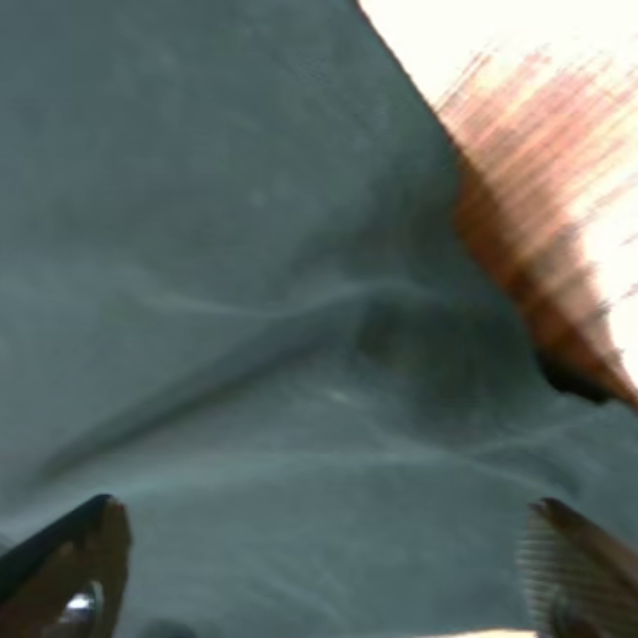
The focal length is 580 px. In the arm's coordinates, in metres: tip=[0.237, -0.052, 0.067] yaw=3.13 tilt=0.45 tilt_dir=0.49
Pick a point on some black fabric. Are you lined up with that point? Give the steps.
Black fabric: pixel (124, 289)
Going straight down, the gripper lands at: (437, 291)
Gap right in the picture ≈ -0.111 m
Gap up in the picture ≈ -0.030 m
Picture right, in the arm's axes = (cos(yaw), sin(yaw)) = (cos(3.13), sin(3.13)) = (-1.000, 0.012)
Picture up, in the arm's axes = (-sin(yaw), cos(yaw)) = (-0.012, -1.000)
Move = gap right × picture right + gap up × picture up = -0.111 × (-1.000, 0.012) + (-0.030) × (-0.012, -1.000) = (0.111, 0.029) m
New position = tip + move = (0.237, -0.052) + (0.111, 0.029) = (0.348, -0.023) m
Length of the move = √(0.111² + 0.029²) = 0.115 m
Lined up (within 0.02 m)? 0.115 ≥ 0.02, so no
